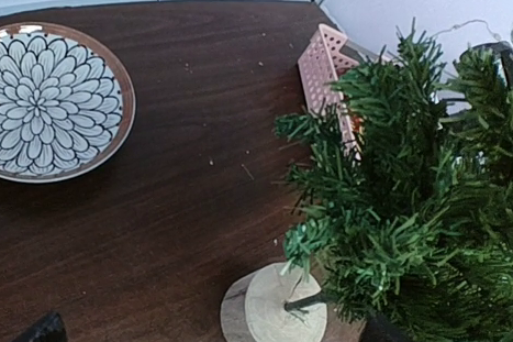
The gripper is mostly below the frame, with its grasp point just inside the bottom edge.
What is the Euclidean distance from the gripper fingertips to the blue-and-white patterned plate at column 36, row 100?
Roughly 34.4 centimeters.
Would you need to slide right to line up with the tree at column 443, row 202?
Yes
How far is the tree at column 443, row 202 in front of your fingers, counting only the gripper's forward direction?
Looks like 4.3 centimeters.
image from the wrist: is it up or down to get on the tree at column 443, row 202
Go up to aim at the tree at column 443, row 202.
